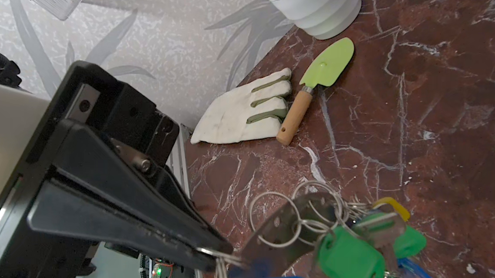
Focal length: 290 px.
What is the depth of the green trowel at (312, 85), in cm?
44.7
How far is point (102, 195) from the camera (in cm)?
12.0
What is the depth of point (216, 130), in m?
0.593
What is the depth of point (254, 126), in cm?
50.6
